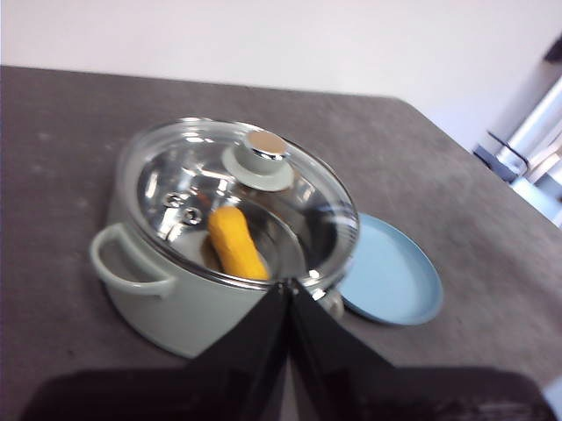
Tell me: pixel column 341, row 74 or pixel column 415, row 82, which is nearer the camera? Pixel column 341, row 74
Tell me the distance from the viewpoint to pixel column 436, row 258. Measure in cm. 65 centimetres
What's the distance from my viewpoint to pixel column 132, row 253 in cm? 31 centimetres
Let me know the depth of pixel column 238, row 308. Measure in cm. 31 centimetres
